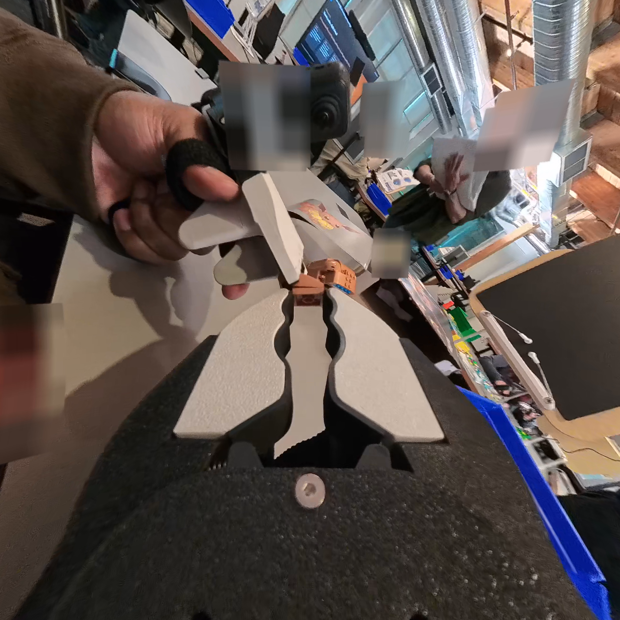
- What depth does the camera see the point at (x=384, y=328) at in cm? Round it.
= 10
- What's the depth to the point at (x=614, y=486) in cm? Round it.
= 138
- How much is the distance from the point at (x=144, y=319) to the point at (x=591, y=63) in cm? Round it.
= 488
